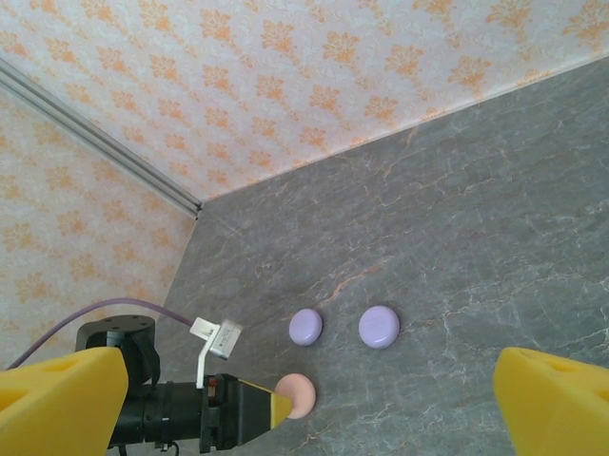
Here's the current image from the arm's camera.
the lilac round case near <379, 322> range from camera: 16.8 inches
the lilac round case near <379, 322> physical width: 1.9 inches
